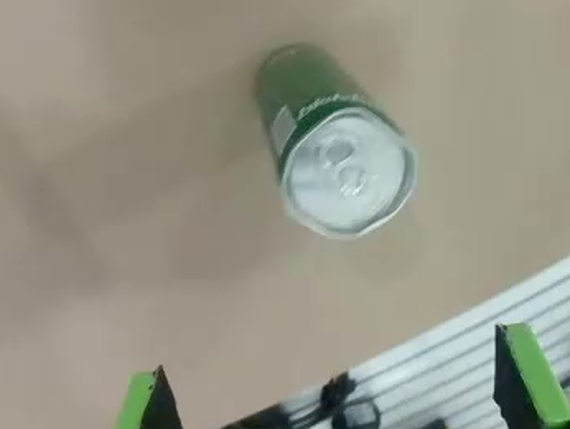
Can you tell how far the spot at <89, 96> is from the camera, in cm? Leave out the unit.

32.5

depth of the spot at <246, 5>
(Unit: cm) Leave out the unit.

31.5

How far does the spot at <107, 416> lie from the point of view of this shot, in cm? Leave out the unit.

43.0

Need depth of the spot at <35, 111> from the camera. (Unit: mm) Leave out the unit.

323

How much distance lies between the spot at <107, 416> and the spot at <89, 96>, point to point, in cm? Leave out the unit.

24.6

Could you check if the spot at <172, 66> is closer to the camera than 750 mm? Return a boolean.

True

